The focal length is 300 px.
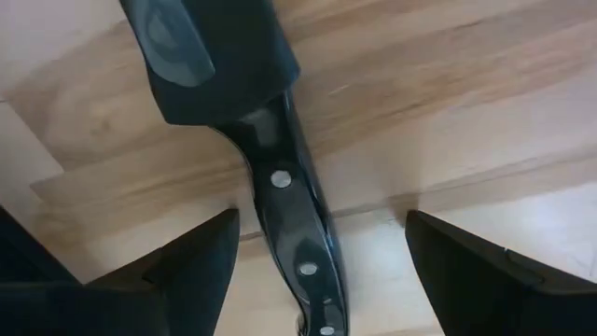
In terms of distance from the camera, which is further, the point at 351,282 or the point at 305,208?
the point at 351,282

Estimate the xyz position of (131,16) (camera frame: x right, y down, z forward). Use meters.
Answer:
(-0.039, -0.035, 0.068)

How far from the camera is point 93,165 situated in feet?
0.338

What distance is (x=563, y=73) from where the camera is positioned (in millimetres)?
92

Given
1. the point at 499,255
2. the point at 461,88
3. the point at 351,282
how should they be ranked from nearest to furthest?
the point at 499,255
the point at 461,88
the point at 351,282

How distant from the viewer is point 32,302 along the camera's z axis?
1.34 inches

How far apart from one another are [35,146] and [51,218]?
32mm

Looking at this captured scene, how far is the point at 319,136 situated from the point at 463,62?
0.048m

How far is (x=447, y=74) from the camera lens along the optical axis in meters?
0.091

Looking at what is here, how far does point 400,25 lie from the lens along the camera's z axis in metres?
0.084

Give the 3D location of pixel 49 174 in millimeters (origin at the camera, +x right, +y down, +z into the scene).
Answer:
(-87, 1, 104)

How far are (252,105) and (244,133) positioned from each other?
1.1 cm

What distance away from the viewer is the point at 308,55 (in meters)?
0.087

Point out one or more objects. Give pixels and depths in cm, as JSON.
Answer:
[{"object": "black knife", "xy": [294, 232], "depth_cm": 10.5}]

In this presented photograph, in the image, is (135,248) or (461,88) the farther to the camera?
(135,248)

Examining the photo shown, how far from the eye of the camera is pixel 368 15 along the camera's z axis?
0.082m

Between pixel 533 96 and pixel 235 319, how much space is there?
152mm

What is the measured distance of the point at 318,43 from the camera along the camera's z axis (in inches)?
3.37
